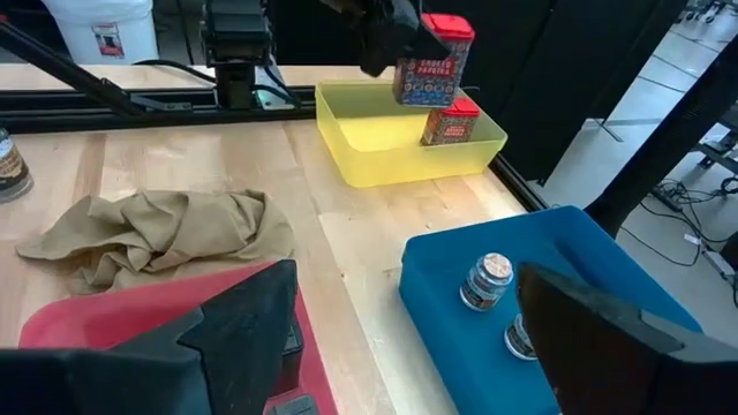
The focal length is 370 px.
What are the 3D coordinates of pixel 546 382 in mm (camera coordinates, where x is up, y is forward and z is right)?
(-169, 360, 172)

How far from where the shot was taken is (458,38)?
36.0cm

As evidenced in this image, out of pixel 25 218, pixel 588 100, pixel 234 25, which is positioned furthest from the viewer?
pixel 588 100

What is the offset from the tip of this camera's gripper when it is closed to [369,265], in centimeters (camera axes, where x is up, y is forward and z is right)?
(-4.5, 31.1, -1.1)

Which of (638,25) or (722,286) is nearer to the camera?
(638,25)

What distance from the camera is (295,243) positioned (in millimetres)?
423

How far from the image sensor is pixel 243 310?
0.235 ft

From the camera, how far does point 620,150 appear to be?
2.449 m

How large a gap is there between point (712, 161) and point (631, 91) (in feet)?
3.315

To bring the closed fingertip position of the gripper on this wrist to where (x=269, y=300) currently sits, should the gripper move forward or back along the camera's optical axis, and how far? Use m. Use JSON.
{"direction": "back", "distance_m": 0.027}

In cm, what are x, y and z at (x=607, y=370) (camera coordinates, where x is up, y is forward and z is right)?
(-3.0, 7.0, 4.5)

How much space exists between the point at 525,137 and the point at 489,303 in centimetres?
146.9

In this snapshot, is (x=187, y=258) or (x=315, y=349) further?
(x=187, y=258)

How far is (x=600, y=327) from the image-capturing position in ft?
0.234

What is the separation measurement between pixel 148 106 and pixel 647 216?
7.692 ft

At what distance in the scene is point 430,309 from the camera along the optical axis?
1.113ft

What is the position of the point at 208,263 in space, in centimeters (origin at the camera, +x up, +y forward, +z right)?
(-4.9, 34.1, -14.9)

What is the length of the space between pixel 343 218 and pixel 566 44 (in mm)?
1360

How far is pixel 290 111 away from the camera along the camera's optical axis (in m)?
0.582

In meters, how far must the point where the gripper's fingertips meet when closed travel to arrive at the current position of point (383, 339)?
0.274

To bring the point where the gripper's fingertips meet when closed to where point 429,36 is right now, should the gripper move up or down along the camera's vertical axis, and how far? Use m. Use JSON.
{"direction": "up", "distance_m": 0.179}

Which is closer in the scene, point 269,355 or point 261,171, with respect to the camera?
point 269,355

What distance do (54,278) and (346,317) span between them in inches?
10.81

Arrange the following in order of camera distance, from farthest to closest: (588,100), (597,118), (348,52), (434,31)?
(597,118), (588,100), (348,52), (434,31)

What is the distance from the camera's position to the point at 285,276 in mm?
93

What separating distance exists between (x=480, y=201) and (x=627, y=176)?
1.347m

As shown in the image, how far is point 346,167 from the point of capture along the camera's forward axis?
19.43 inches
